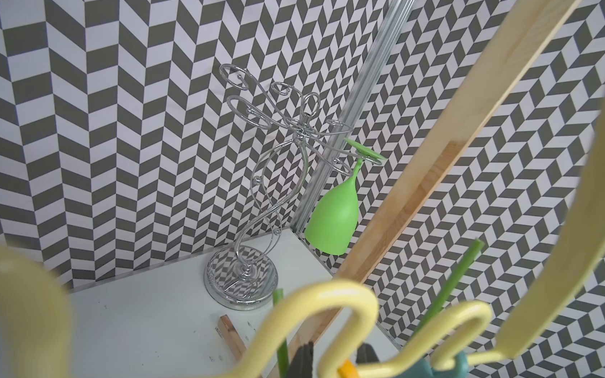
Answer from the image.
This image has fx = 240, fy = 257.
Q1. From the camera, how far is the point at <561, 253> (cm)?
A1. Close to 6.7 cm.

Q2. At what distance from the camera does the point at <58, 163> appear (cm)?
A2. Estimated at 29.7 cm.

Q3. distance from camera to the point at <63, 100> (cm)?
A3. About 27.2 cm from the camera.

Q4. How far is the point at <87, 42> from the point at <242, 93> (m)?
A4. Close to 0.177 m.

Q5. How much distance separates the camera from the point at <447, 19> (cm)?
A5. Looks like 44.6 cm.

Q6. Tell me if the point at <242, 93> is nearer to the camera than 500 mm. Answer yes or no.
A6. yes

